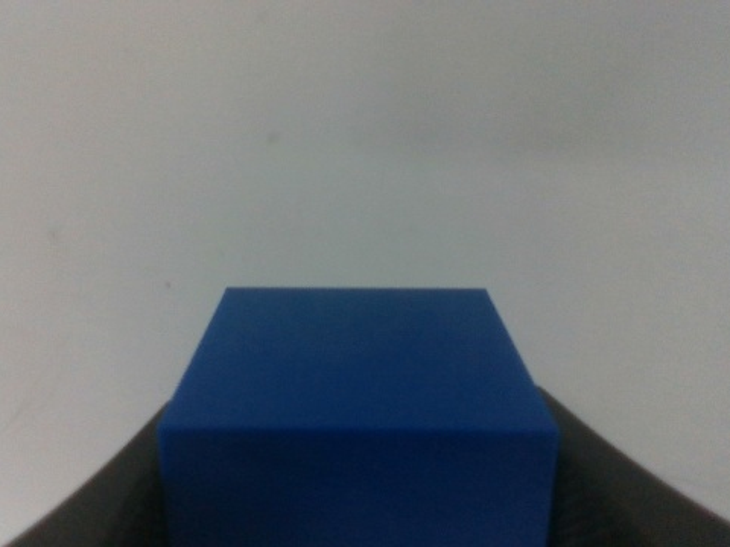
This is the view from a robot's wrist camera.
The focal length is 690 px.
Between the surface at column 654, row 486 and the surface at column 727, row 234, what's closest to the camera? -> Should be the surface at column 654, row 486.
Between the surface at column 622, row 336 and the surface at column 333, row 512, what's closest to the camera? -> Should be the surface at column 333, row 512.
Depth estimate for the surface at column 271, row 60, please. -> The surface at column 271, row 60 sits about 0.205 metres away.
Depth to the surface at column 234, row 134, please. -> The depth is 0.210 metres.
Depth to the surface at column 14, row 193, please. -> I'd say 0.214 metres.
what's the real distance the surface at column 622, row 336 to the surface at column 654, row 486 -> Just about 0.149 metres.
